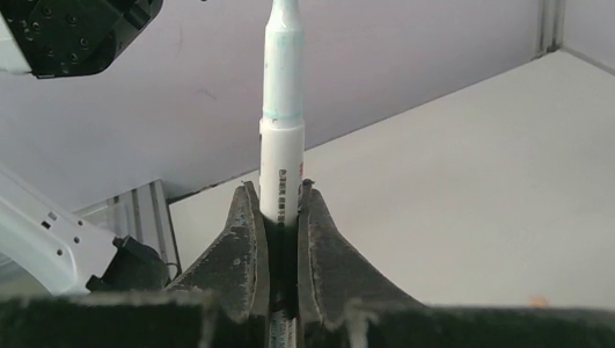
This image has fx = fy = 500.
Which one's further back, the point at (505,171) or the point at (176,178)? Reply in plain English. -> The point at (176,178) is further.
Work out whether the point at (539,282) or the point at (475,115) is the more distant one. Reply in plain English. -> The point at (475,115) sits farther back.
how far the point at (475,115) from the point at (26,217)
Measure in cm. Reply in plain English. -> Close to 62.1 centimetres.
Work out how far the point at (26,217) is from the camera's viewpoint. Measure in cm. Reply in plain English. -> It's roughly 41.5 centimetres from the lens.
